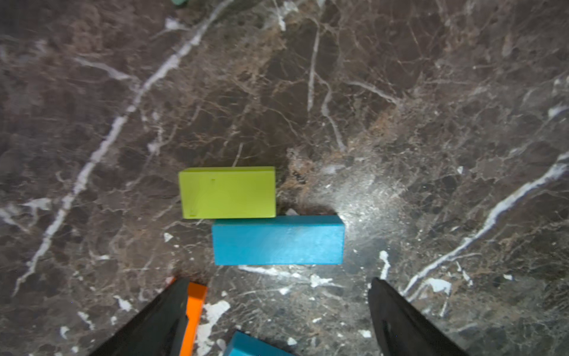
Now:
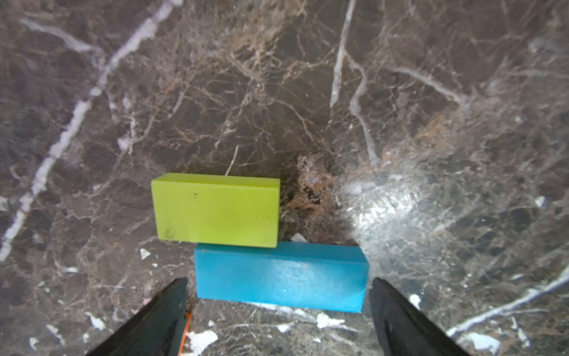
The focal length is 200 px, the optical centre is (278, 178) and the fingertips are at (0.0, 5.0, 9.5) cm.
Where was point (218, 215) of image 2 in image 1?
[231, 195]
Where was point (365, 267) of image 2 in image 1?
[343, 229]
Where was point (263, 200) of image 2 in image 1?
[264, 180]
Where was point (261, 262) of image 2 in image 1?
[264, 230]
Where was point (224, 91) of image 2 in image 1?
[230, 103]
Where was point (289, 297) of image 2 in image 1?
[287, 257]
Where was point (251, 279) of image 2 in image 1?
[257, 245]
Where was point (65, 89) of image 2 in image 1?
[106, 108]
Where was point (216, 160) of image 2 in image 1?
[225, 155]
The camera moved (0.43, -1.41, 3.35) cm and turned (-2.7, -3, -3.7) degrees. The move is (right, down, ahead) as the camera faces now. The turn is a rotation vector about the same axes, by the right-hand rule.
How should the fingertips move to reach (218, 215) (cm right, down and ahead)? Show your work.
Match in image 1: (231, 195)
Lens distortion: small
With the camera's turn undone = (231, 195) rotated by (2.7, 3, 3.7) degrees = (241, 183)
Shift in y = 183 - 215 = -32 px
Pixels from centre = 183 - 178 = 5 px
Depth = (focal length × move down - pixels from centre × move ahead) / shift = (200 × (-1.41) - 5 × 3.35) / (-32) = (-282 - 16.75) / (-32) = -298.75 / (-32) = 9.3 cm
Right of the camera = (x - centre x) × depth / focal length = (218 - 278) × 9.3 / 200 = -2.8 cm
Down from the camera = (y - centre y) × depth / focal length = (215 - 178) × 9.3 / 200 = 1.7 cm
Offset = (right, down, depth) - fingertips = (-2.8, 1.7, 9.3) - (0.0, 5.0, 9.5) = (-2.8, -3.3, -0.2) cm
Between the fingers? no
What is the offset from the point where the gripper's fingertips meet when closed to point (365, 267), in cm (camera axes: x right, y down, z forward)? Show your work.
Match in image 1: (343, 229)
Lens distortion: small
With the camera's turn undone = (343, 229) rotated by (2.7, 3, 3.7) degrees = (351, 224)
Shift in y = 224 - 267 = -43 px
Pixels from centre = 224 - 178 = 46 px
Depth = (focal length × move down - pixels from centre × move ahead) / shift = (200 × (-1.41) - 46 × 3.35) / (-43) = (-282 - 154.1) / (-43) = -436.1 / (-43) = 10.1 cm
Right of the camera ≈ 4.4 cm
Down from the camera ≈ 4.2 cm
Offset = (right, down, depth) - fingertips = (4.4, 4.2, 10.1) - (0.0, 5.0, 9.5) = (4.4, -0.8, 0.6) cm
Between the fingers? maybe
